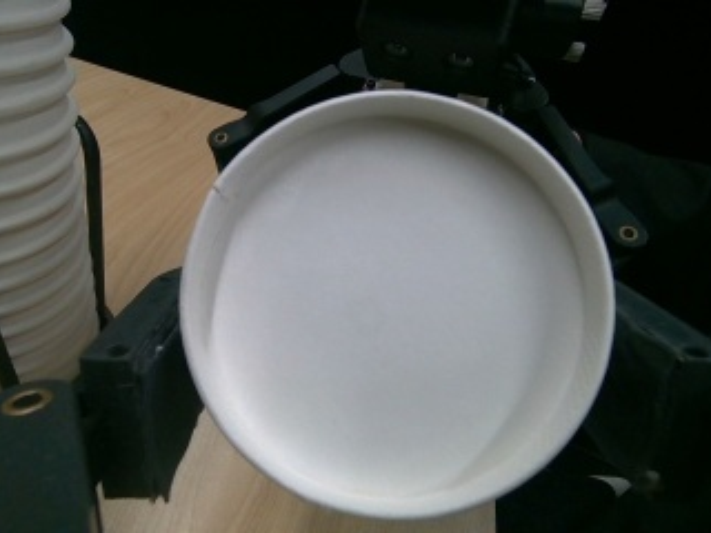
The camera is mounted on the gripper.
The spot at pixel x=549, y=47 from the cup at x=396, y=300, distance, in inches? No need to be exact. Digits only.
4

Give me the direct distance from the spot at pixel x=356, y=443 to the spot at pixel x=138, y=103. I need it in inches. No need to be exact. Digits only.
21

Tell me the distance from the viewpoint to the spot at pixel x=687, y=489. I need it in inches. No need to be exact. Digits only.
3

If I'm looking through this camera, how far away is the spot at pixel x=549, y=47, in inches? No need to be exact. Digits only.
6

